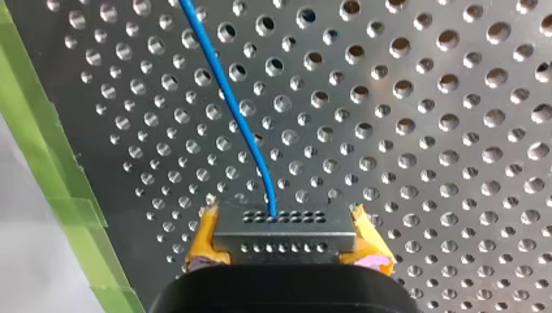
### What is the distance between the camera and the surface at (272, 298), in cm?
approximately 7.8cm

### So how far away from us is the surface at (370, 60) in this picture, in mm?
approximately 185mm

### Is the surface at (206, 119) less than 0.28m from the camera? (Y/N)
Y

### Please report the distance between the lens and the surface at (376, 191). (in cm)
approximately 22.2cm

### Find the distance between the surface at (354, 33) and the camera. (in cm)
approximately 18.0cm

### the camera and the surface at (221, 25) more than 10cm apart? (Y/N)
Y

